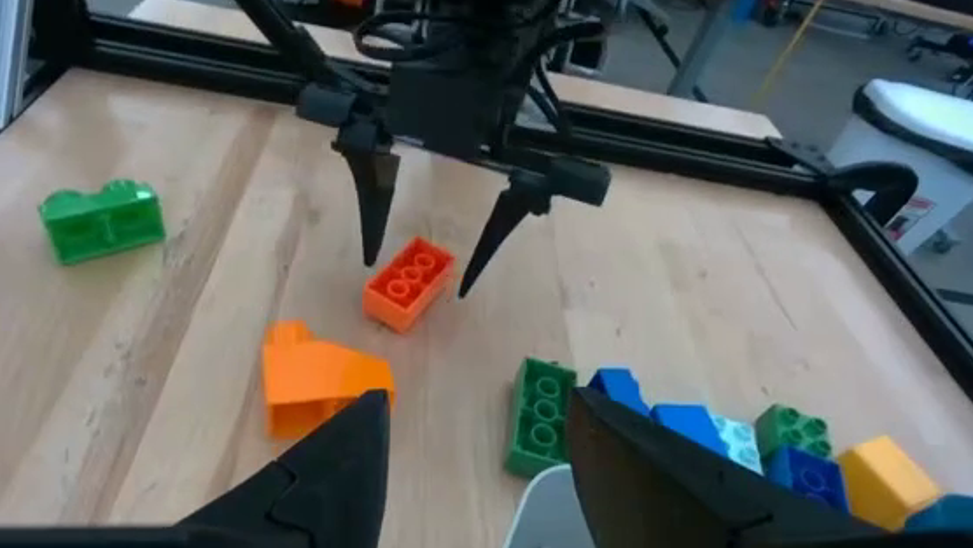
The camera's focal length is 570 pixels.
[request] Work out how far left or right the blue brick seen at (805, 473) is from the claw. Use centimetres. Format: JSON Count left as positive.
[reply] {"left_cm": -19.8}
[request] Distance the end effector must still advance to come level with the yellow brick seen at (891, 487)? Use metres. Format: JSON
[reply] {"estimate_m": 0.149}
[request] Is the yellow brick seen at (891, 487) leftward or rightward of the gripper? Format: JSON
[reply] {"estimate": "right"}
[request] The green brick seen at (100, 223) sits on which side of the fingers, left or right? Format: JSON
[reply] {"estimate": "left"}
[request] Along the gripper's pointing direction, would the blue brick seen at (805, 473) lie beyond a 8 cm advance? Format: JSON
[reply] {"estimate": true}
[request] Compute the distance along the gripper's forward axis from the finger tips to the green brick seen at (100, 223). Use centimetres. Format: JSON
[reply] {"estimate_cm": 23.8}
